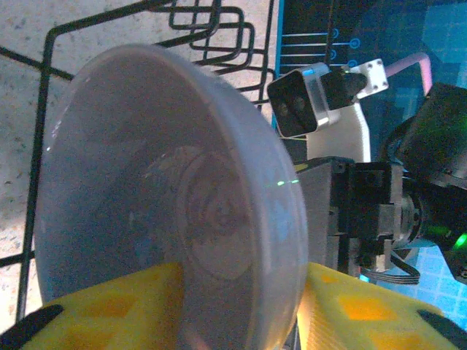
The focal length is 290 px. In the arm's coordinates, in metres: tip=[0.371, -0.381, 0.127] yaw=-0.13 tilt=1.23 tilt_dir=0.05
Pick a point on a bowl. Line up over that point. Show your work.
Bowl: pixel (168, 204)
Where the gripper would land: (44, 231)
Offset right in the image: about 0.026 m
Offset up in the image: about 0.009 m
Image right, in the arm's axes = (cos(yaw), sin(yaw)) = (cos(-0.13), sin(-0.13)) = (0.992, -0.130)
Image up, in the arm's axes = (-sin(yaw), cos(yaw)) = (0.130, 0.992)
Move = offset right * image right + offset up * image up = 0.026 * (0.992, -0.130) + 0.009 * (0.130, 0.992) = (0.027, 0.006) m
Goal = tip + move = (0.371, -0.381) + (0.027, 0.006) = (0.398, -0.375) m
Distance to move = sqrt(0.027^2 + 0.006^2) = 0.028 m
Lined up already (within 0.02 m)? 0.028 >= 0.02, so no
